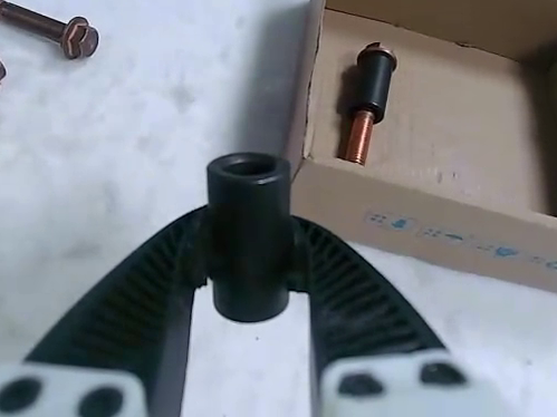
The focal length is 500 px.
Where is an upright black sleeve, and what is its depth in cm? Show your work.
Position in the image: (246, 200)
Edges: (245, 153), (258, 321)
Apparent size = √((258 − 245)² + (321 − 153)²) = 169 px
Physical size ≈ 4.1 cm
Distance from the camera = focal length × physical size / apparent size = 500 × 4.1 / 169 = 12.1 cm
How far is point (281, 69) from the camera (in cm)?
25.4
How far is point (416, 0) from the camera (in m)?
0.270
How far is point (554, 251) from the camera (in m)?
0.185
